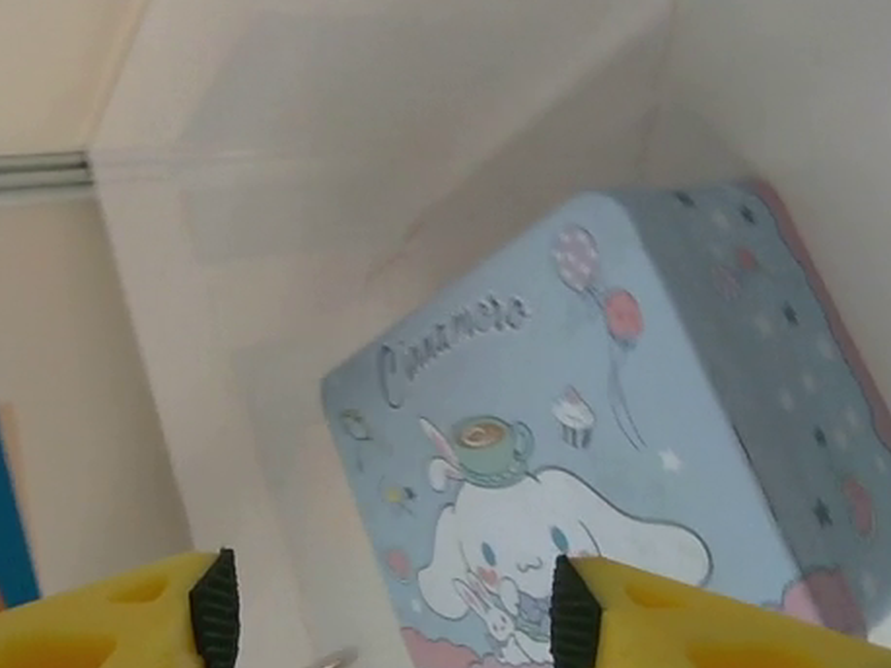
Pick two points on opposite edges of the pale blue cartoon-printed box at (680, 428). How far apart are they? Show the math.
Real size ~ 18.0 cm
Edges: (370, 536), (863, 365)
Size in pixels = sqrt((863 - 370)**2 + (536 - 365)**2) = 522 px
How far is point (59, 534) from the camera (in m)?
0.732
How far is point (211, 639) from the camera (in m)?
0.083
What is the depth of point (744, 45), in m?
0.227
